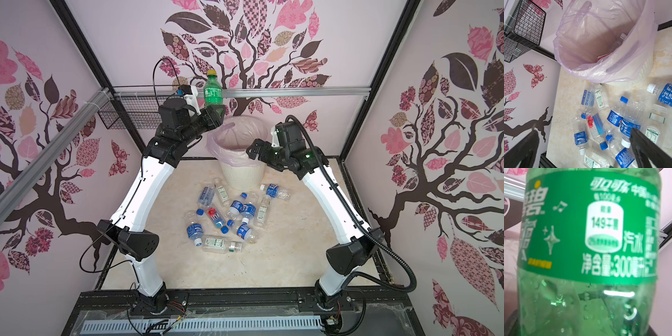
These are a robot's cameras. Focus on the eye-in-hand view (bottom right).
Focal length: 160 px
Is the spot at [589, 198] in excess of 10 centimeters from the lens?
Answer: No.
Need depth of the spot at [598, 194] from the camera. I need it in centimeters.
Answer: Looks like 5.9 centimeters.
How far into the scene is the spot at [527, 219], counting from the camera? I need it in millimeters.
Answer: It's 68 millimeters away.
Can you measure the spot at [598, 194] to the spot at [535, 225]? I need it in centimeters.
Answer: roughly 2.7 centimeters
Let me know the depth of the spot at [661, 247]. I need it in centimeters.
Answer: Close to 75.8 centimeters.
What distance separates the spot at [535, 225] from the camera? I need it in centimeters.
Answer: It's 6.3 centimeters away.
